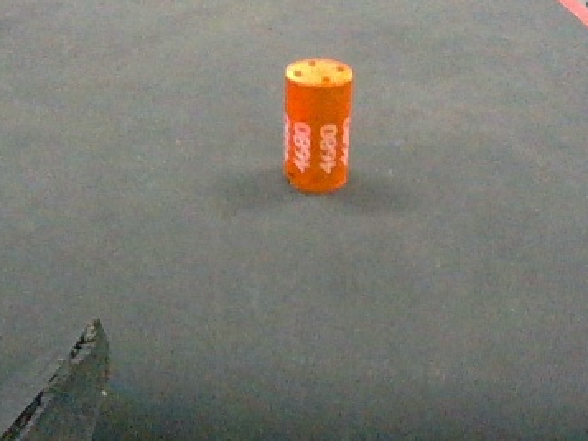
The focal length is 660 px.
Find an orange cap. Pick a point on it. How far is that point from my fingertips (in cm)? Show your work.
Where the fingertips would meet: at (348, 344), depth ≈ 10.1 cm
Orange cap: at (318, 125), depth ≈ 43.7 cm
Ahead = object depth - fingertip depth = 43.7 - 10.1 = 33.6 cm
Right of the fingertips ≈ 1.0 cm
Down from the fingertips ≈ -6.9 cm
Distance = √(ahead² + right² + down²) = √(33.6² + 1.0² + (-6.9)²) = 34.3 cm
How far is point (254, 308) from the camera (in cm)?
35.8
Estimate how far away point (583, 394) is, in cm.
31.7
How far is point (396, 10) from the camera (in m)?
0.91
